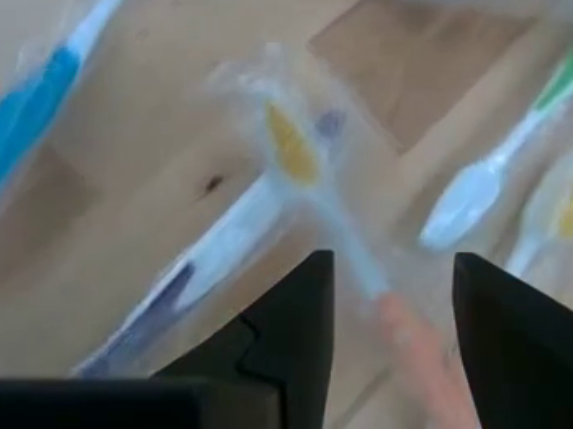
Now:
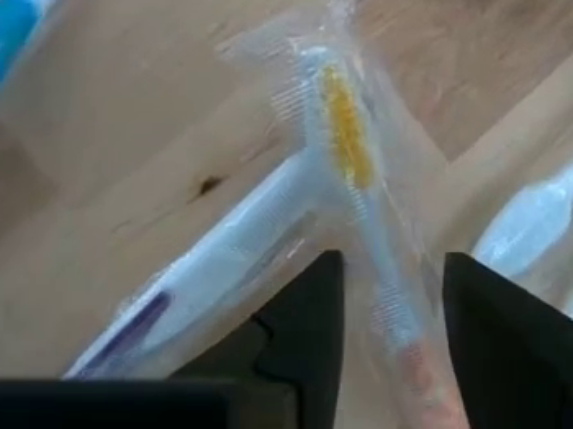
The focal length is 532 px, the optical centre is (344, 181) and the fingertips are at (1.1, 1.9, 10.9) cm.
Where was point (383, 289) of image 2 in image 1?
[353, 260]
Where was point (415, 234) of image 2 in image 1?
[379, 214]
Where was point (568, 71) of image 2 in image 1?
[495, 76]
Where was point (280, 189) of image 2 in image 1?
[267, 185]
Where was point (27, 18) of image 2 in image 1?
[70, 68]
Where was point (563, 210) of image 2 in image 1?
[495, 183]
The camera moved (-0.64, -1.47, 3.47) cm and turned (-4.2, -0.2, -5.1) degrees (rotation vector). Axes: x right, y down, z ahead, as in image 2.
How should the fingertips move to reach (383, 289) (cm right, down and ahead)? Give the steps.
Same point in image 1: (353, 260)
Lens distortion: small
Corrected for the turn = (353, 260) rotated by (4.2, 0.2, 5.1) degrees = (349, 221)
Disparity in y = 221 - 289 = -68 px
Pixels from centre = 221 - 181 = 40 px
Depth = (focal length · move down - pixels from centre · move ahead) / disparity = (532 · (-1.47) - 40 · 3.47) / (-68) = (-782.04 - 138.8) / (-68) = -920.84 / (-68) = 13.5 cm
Right of the camera = (x - centre x) · depth / focal length = (383 - 344) · 13.5 / 532 = 1.0 cm
Down from the camera = (y - centre y) · depth / focal length = (289 - 181) · 13.5 / 532 = 2.7 cm
From the fingertips = (right, down, depth) - fingertips = (1.0, 2.7, 13.5) - (1.1, 1.9, 10.9) = (-0.1, 0.8, 2.6) cm
Between the fingers? no
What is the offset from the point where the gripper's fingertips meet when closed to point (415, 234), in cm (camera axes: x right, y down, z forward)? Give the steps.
Same point in image 1: (379, 214)
Lens distortion: small
Corrected for the turn = (379, 214) rotated by (4.2, 0.2, 5.1) degrees = (379, 178)
Disparity in y = 178 - 234 = -56 px
Pixels from centre = 178 - 181 = -3 px
Depth = (focal length · move down - pixels from centre · move ahead) / disparity = (532 · (-1.47) - (-3) · 3.47) / (-56) = (-782.04 - (-10.41)) / (-56) = -771.63 / (-56) = 13.8 cm
Right of the camera = (x - centre x) · depth / focal length = (415 - 344) · 13.8 / 532 = 1.8 cm
Down from the camera = (y - centre y) · depth / focal length = (234 - 181) · 13.8 / 532 = 1.4 cm
From the fingertips = (right, down, depth) - fingertips = (1.8, 1.4, 13.8) - (1.1, 1.9, 10.9) = (0.7, -0.5, 2.9) cm
Between the fingers? no
